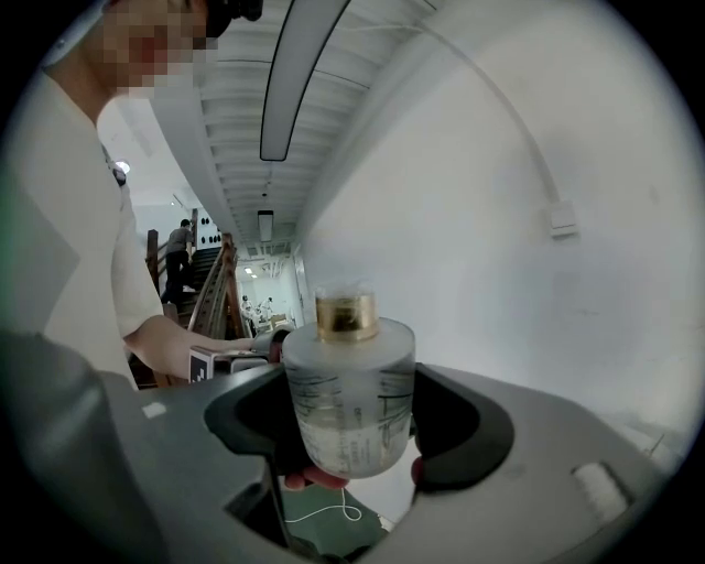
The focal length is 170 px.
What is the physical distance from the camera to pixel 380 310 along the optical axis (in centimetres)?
110.3

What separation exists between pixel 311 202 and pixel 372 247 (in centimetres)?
157.7

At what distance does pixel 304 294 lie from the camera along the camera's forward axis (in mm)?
3301

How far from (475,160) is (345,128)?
122.6 cm

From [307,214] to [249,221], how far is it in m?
1.219

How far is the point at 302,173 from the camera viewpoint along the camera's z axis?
173.6 centimetres

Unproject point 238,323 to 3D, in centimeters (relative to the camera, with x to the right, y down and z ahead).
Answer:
(-183.9, 69.4, 234.1)

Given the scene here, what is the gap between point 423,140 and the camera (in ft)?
1.957

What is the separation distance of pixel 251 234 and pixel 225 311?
1.859 metres

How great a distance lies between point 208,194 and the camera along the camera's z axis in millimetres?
1305

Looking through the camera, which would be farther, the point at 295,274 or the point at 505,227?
the point at 295,274

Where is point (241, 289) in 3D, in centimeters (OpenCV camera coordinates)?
(-419.9, 33.5, 564.5)

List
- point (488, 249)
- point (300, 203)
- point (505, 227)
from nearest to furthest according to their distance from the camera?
point (505, 227) → point (488, 249) → point (300, 203)

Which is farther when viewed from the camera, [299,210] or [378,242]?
[299,210]

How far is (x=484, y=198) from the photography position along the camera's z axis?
0.454 meters

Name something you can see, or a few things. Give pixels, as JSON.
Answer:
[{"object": "small bottle", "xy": [348, 369]}]

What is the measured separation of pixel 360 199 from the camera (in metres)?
1.124

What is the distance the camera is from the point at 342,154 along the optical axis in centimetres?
125.9
